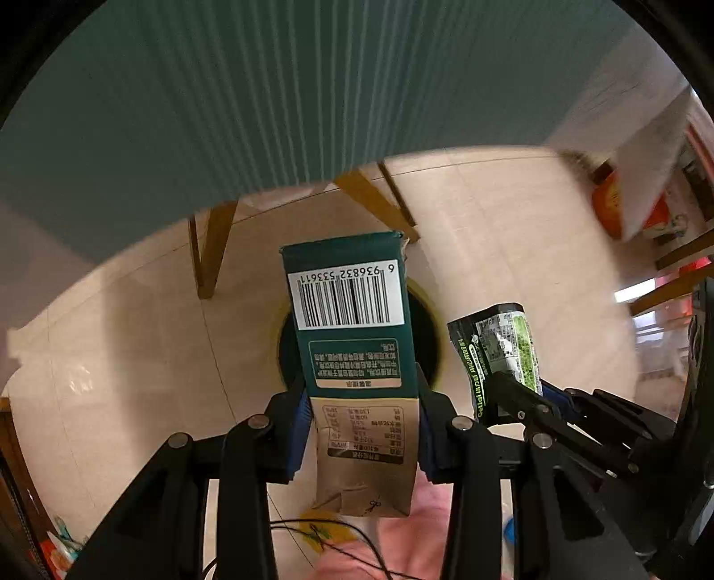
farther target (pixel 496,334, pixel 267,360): Pixel 267,360
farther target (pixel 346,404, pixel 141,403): Pixel 141,403
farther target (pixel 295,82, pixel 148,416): Pixel 148,416
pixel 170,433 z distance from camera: 504 mm
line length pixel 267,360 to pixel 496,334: 515 mm
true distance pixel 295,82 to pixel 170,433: 734 mm
